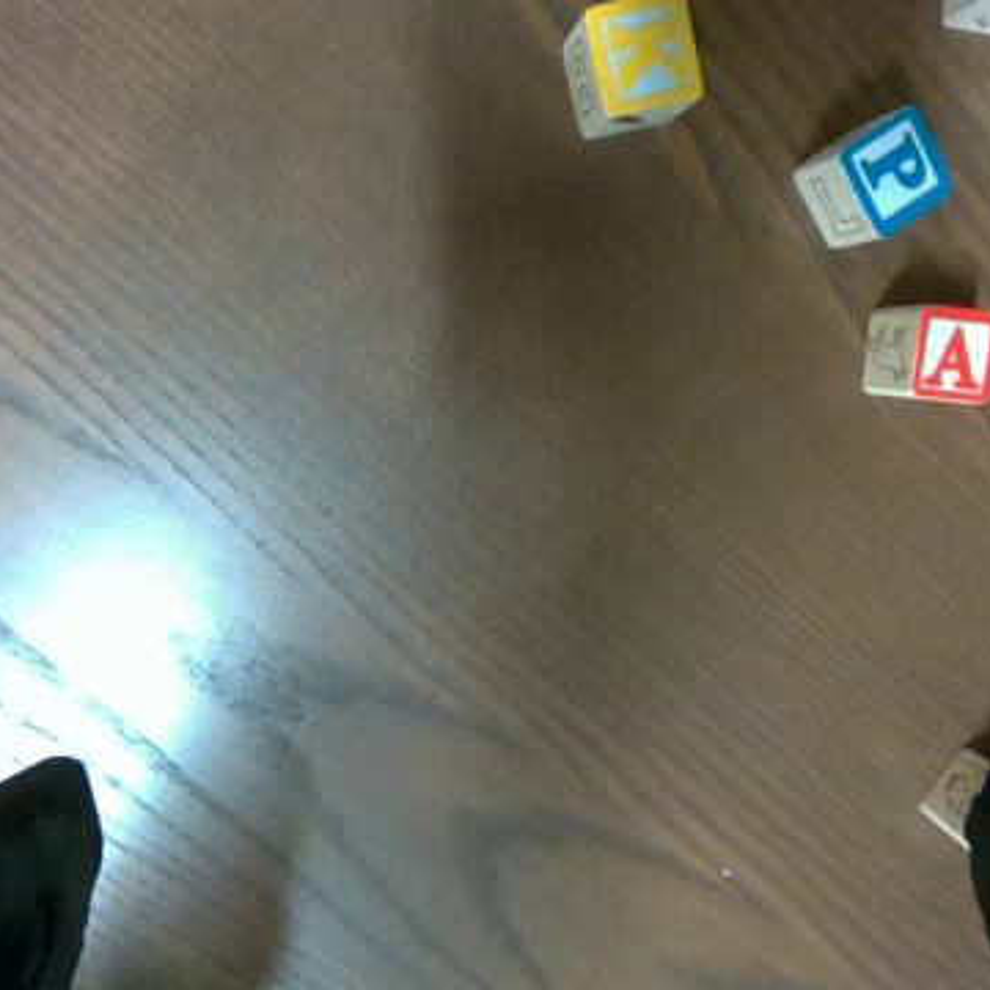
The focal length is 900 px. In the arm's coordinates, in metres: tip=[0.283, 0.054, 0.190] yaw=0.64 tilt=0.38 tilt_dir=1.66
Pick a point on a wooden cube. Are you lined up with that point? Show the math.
Wooden cube: at (625, 50)
Going straight down, the gripper lands at: (397, 516)
Error right in the image ≈ 0.062 m
Error up in the image ≈ 0.137 m
Image right, in the arm's axes = (cos(yaw), sin(yaw)) = (cos(0.64), sin(0.64)) = (0.802, 0.597)
Image up, in the arm's axes = (-sin(yaw), cos(yaw)) = (-0.597, 0.802)
Move = error right · image right + error up · image up = 0.062 · (0.802, 0.597) + 0.137 · (-0.597, 0.802) = (-0.032, 0.147) m
Goal = tip + move = (0.283, 0.054) + (-0.032, 0.147) = (0.251, 0.201) m
Length of the move = √((-0.032)² + 0.147²) = 0.150 m
Lined up (within 0.02 m)? 0.150 ≥ 0.02, so no
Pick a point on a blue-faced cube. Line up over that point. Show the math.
Blue-faced cube: at (878, 180)
Going straight down, the gripper lands at: (397, 516)
Error right in the image ≈ 0.143 m
Error up in the image ≈ 0.105 m
Image right, in the arm's axes = (cos(yaw), sin(yaw)) = (cos(0.64), sin(0.64)) = (0.802, 0.597)
Image up, in the arm's axes = (-sin(yaw), cos(yaw)) = (-0.597, 0.802)
Move = error right · image right + error up · image up = 0.143 · (0.802, 0.597) + 0.105 · (-0.597, 0.802) = (0.052, 0.170) m
Goal = tip + move = (0.283, 0.054) + (0.052, 0.170) = (0.335, 0.224) m
Length of the move = √(0.052² + 0.170²) = 0.178 m
Lined up already (within 0.02 m)? 0.178 ≥ 0.02, so no
